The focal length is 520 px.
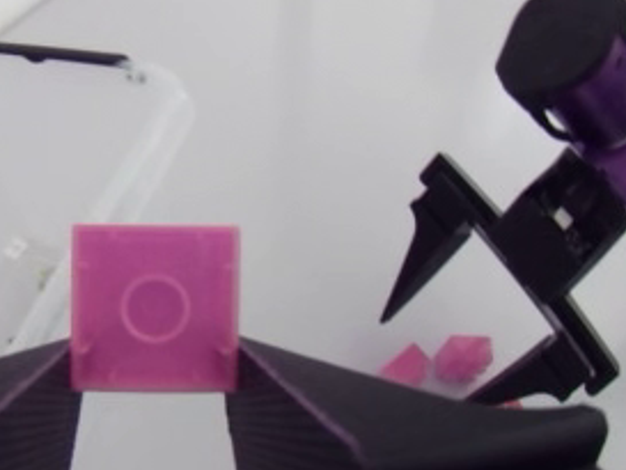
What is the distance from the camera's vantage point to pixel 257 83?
518 millimetres

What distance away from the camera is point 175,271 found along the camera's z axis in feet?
0.29

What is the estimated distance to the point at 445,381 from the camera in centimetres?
35.5

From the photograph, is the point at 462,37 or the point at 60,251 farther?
the point at 462,37

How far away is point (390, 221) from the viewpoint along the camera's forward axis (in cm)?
43.2

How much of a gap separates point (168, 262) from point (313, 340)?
0.926 ft

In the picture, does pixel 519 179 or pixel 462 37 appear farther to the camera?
pixel 462 37

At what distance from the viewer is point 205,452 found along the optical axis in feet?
1.00

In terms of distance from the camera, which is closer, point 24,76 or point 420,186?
point 24,76

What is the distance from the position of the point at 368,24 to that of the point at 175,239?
59.0cm

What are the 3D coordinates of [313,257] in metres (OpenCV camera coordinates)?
(0.000, 0.018, 0.402)

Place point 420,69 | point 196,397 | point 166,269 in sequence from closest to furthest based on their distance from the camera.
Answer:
1. point 166,269
2. point 196,397
3. point 420,69

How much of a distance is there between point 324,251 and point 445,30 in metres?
0.39

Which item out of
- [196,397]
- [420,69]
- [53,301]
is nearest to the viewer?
[53,301]

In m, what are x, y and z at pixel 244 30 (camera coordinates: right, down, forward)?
(-0.072, -0.239, 0.575)

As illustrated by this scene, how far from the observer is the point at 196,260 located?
91 mm

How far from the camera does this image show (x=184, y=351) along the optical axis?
90 millimetres

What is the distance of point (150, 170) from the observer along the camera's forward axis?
0.21m

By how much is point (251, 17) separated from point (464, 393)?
0.48 m

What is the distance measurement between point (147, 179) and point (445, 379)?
253 millimetres

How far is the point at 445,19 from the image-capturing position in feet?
2.11

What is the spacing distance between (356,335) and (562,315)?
155 mm

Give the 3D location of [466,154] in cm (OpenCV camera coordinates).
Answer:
(15.3, -7.4, 49.1)
